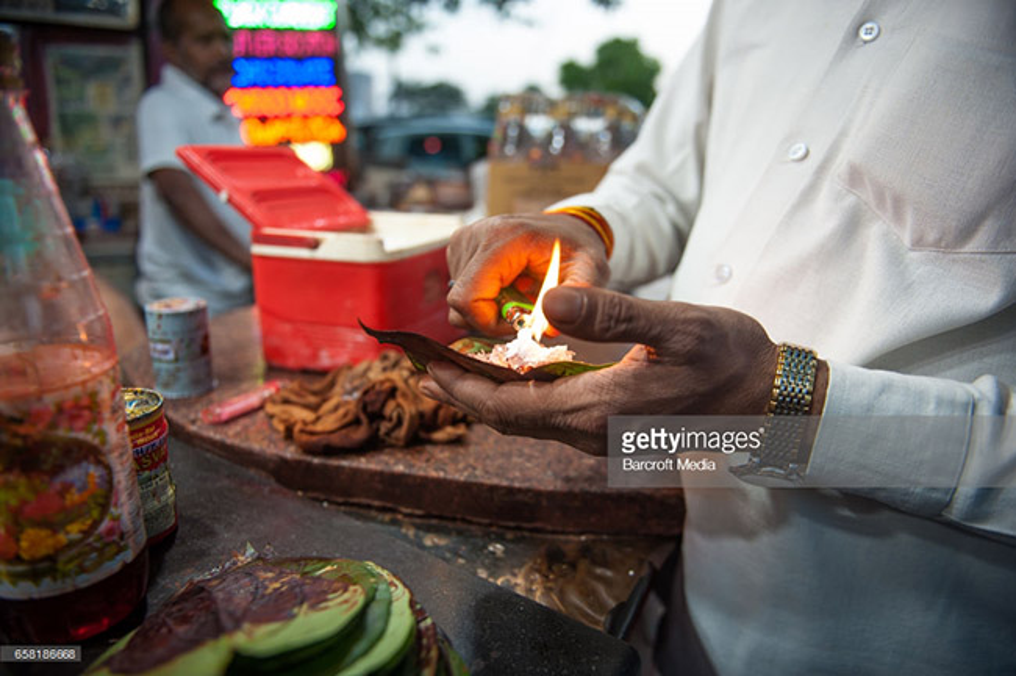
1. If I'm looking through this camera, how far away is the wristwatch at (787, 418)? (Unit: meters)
0.371 meters
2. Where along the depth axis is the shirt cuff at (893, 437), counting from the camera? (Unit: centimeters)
37.4 centimeters
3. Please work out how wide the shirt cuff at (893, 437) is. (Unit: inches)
2.7 inches
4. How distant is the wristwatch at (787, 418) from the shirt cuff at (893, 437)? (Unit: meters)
0.060 meters
